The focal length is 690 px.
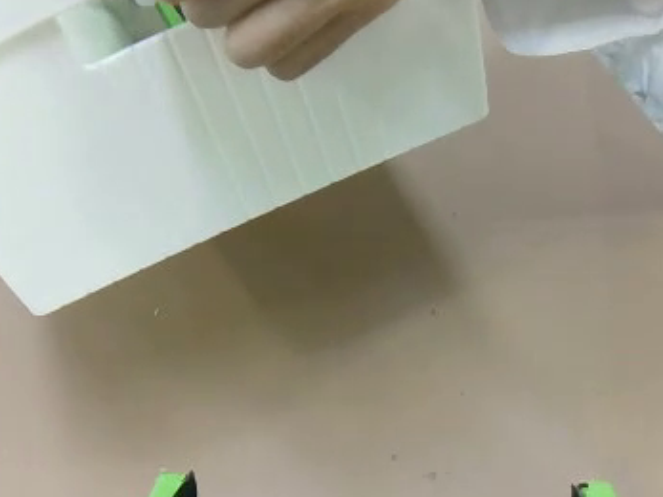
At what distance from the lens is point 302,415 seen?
0.429 metres

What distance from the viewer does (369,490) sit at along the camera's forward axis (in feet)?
1.313

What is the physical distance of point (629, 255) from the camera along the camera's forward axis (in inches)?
18.77

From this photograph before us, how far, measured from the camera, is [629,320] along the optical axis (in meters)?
0.449

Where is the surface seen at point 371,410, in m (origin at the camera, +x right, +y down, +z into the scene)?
(0.025, 0.102, 0.428)

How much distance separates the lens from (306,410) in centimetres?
43.1

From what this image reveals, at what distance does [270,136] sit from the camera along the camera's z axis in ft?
1.005

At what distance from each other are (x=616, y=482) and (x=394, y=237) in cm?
22.9

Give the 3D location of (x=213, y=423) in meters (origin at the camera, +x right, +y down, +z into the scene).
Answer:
(-0.076, 0.112, 0.430)

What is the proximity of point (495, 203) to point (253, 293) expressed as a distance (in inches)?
7.53

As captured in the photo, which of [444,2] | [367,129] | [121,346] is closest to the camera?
[444,2]

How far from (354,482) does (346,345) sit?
0.305 feet

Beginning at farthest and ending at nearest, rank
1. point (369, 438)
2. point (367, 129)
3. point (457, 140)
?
point (457, 140) > point (369, 438) > point (367, 129)

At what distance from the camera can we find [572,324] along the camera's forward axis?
0.451m

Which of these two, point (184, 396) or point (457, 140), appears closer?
point (184, 396)

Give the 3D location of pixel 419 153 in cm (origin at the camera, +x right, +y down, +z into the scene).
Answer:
(6.9, -7.5, 53.9)

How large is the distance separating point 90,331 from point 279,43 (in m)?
0.315

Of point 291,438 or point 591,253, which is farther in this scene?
point 591,253

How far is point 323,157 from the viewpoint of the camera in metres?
0.323

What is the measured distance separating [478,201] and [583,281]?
10.0 centimetres

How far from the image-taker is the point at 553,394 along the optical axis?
42.5 centimetres

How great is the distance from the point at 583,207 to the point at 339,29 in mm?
331
